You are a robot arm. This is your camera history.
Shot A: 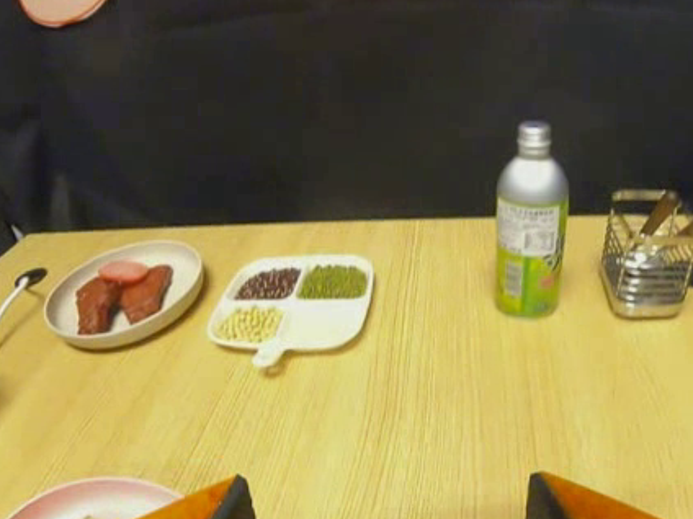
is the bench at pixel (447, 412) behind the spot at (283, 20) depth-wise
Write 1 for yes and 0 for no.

0

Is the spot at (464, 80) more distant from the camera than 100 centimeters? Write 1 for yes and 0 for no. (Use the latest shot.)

0

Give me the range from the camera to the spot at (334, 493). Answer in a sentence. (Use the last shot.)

The camera sees the spot at (334, 493) at a depth of 33 centimeters.

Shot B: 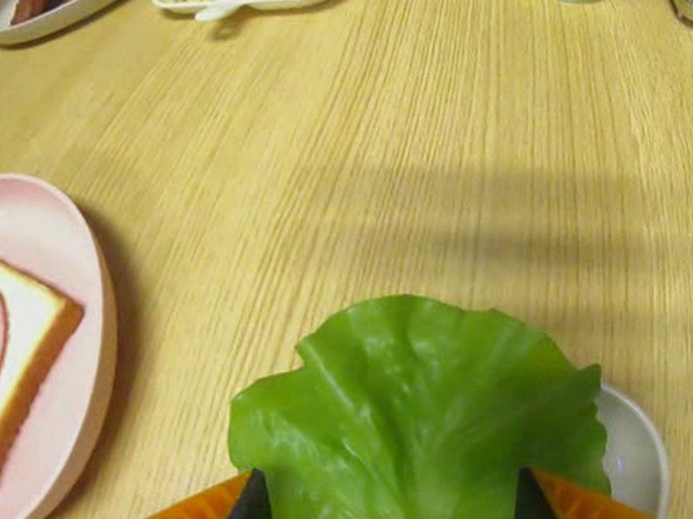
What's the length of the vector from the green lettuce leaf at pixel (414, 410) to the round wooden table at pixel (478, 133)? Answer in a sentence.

Measured in 3D, the distance from the green lettuce leaf at pixel (414, 410) to the round wooden table at pixel (478, 133) is 17 centimeters.

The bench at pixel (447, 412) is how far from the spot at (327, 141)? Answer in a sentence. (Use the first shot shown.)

The estimated distance from the bench at pixel (447, 412) to the spot at (327, 141) is 52 centimeters.

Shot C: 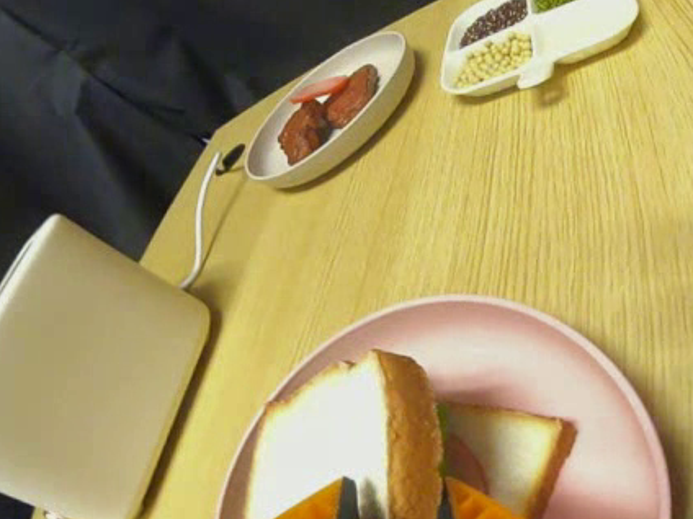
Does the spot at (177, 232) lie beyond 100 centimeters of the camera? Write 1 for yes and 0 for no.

0

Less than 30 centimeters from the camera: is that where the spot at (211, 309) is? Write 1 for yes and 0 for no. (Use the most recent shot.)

0

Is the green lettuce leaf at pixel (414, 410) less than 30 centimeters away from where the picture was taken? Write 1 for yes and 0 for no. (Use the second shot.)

1

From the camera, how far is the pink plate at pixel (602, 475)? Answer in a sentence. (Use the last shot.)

Relative to the camera, the pink plate at pixel (602, 475) sits at a depth of 14 centimeters.

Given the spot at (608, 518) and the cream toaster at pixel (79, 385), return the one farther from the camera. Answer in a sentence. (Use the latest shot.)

As for the spot at (608, 518) and the cream toaster at pixel (79, 385), the farther away is the cream toaster at pixel (79, 385).

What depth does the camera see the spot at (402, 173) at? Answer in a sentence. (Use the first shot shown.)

Seen from the camera, the spot at (402, 173) lies at a depth of 77 centimeters.

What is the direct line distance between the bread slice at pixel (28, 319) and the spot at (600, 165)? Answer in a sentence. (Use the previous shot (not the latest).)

The 3D distance between the bread slice at pixel (28, 319) and the spot at (600, 165) comes to 27 centimeters.

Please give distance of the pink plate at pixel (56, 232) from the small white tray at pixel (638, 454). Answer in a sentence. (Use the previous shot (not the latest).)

As the crow flies, the pink plate at pixel (56, 232) to the small white tray at pixel (638, 454) is 27 centimeters.

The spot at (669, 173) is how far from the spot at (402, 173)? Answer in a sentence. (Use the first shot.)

Measured in 3D, the distance from the spot at (402, 173) to the spot at (669, 173) is 39 centimeters.

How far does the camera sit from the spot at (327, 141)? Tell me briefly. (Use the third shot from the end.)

The spot at (327, 141) is at a depth of 77 centimeters.

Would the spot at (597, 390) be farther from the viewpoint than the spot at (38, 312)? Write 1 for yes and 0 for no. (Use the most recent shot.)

0

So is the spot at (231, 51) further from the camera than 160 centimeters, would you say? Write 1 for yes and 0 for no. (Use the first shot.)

0

